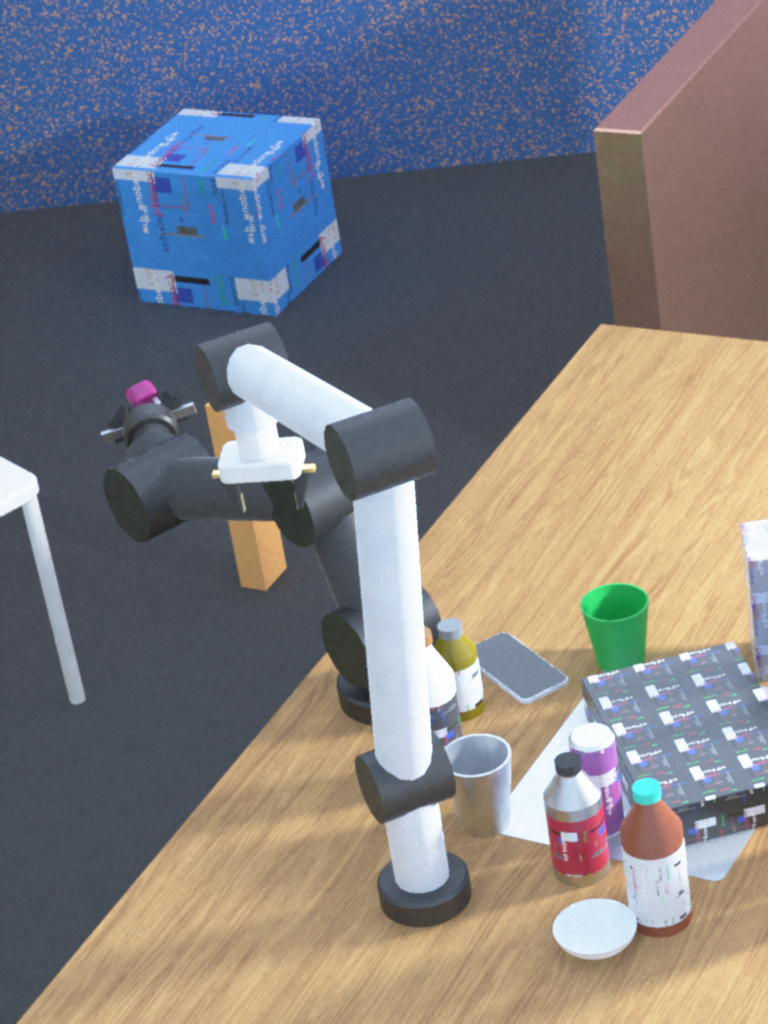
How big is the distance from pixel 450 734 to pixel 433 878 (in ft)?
0.770

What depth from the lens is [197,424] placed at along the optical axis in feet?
18.987

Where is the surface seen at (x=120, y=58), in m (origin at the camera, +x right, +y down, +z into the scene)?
(-0.633, -1.090, 6.626)

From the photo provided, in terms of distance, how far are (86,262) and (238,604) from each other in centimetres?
163.5

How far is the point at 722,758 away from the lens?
3.198m

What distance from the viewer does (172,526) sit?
354.8 centimetres

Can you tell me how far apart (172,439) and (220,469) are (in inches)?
15.85

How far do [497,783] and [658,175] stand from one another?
1.982 metres

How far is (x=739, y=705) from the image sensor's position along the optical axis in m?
3.282

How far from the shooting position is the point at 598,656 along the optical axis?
347.4 centimetres

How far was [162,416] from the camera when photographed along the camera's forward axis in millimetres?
3637

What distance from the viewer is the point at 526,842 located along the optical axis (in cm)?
321.3

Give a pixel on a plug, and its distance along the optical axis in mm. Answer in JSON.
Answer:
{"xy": [142, 394], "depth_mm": 3709}

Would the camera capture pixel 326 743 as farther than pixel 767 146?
No

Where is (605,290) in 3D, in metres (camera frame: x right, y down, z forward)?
(0.485, -0.485, 6.044)

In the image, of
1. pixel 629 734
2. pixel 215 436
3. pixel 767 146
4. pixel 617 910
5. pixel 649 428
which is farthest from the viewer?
pixel 767 146

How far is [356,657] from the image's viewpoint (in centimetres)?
341.1
